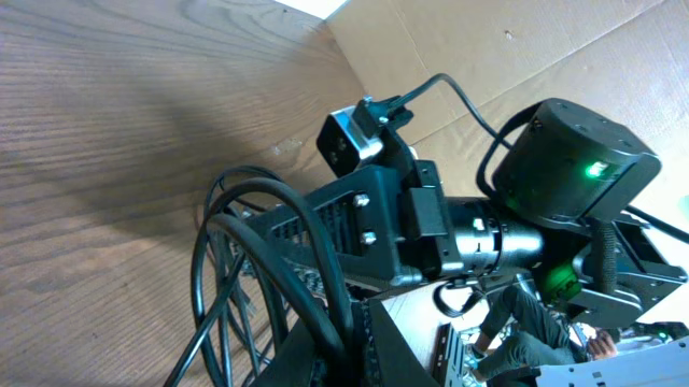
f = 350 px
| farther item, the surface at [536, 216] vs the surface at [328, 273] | The surface at [536, 216]. |
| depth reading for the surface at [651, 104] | 74.5 centimetres. |
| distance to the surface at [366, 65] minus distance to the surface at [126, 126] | 61.5 centimetres. |
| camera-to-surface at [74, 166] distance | 26.9 centimetres. |
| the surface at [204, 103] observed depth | 41.9 centimetres. |
